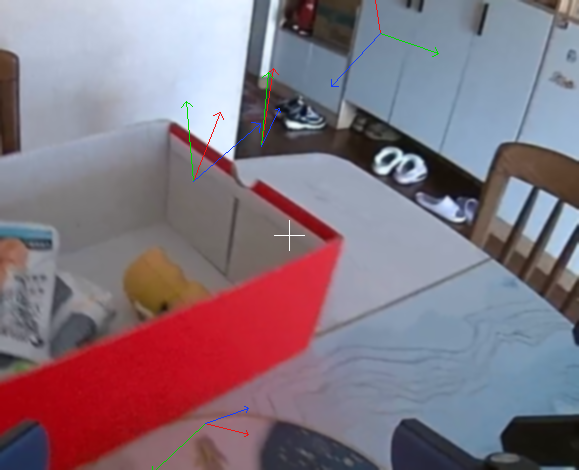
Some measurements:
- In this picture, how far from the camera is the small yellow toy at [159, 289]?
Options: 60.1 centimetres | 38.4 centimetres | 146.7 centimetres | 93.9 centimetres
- 38.4 centimetres
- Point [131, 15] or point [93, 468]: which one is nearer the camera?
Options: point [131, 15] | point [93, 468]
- point [93, 468]
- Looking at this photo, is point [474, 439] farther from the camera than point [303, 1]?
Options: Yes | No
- No
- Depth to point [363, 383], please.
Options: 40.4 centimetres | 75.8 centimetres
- 40.4 centimetres
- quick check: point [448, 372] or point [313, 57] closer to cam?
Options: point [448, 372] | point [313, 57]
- point [448, 372]
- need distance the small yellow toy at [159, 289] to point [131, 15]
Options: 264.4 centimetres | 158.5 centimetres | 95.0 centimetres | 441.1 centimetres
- 95.0 centimetres
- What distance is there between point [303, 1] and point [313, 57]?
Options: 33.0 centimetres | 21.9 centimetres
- 33.0 centimetres
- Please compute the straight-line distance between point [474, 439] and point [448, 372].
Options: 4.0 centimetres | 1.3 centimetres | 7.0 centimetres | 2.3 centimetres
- 7.0 centimetres
